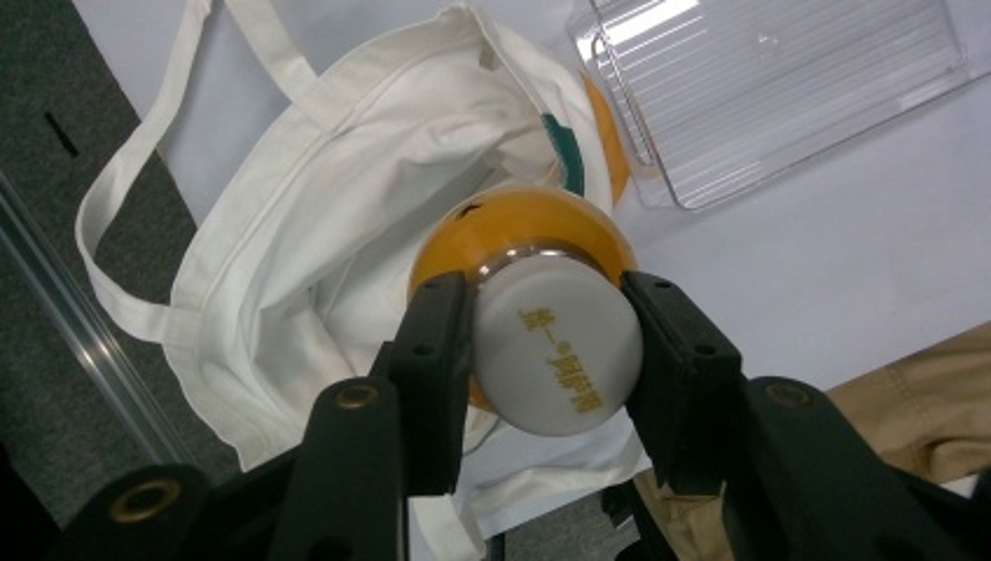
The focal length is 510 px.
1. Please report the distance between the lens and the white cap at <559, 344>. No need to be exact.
3 in, roughly.
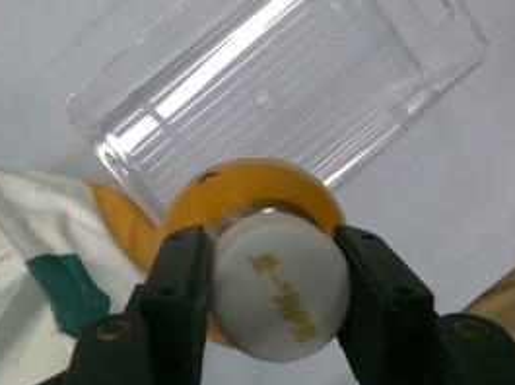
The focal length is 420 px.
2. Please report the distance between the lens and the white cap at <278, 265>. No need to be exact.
3 in, roughly.
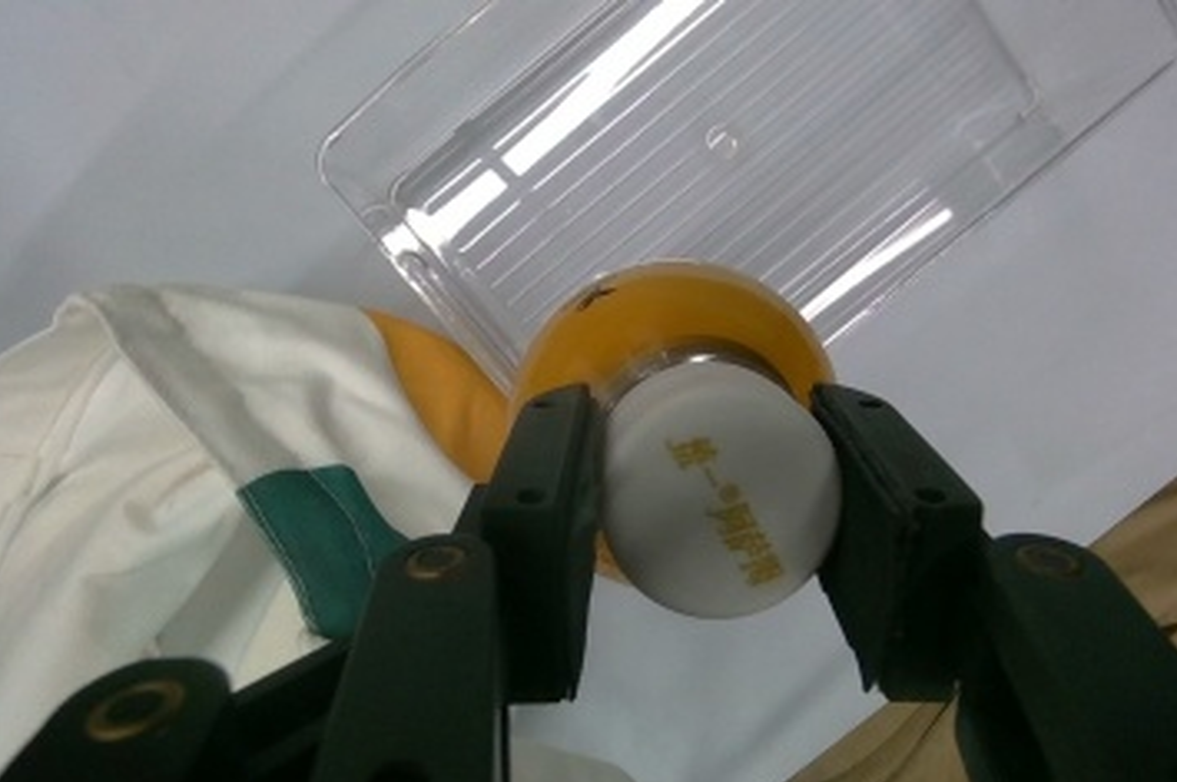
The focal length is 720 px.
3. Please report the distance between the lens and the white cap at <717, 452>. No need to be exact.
3 in, roughly.
